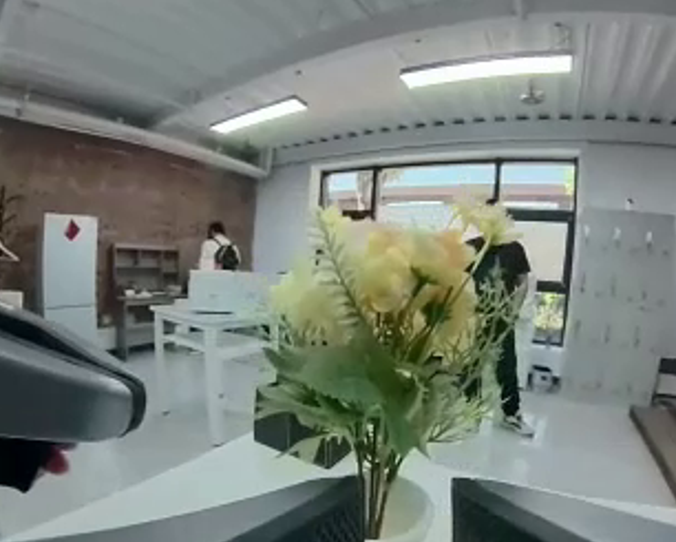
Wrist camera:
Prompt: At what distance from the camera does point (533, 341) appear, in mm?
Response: Roughly 3226 millimeters.

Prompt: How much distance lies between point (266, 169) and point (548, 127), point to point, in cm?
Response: Roughly 387.8 centimeters.

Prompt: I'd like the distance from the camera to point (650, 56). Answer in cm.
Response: Approximately 160.9 centimeters.

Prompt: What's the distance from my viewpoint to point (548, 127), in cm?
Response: 298.1 centimeters from the camera.

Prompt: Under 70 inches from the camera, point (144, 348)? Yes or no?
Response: no

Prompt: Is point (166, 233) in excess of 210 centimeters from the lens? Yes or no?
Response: yes

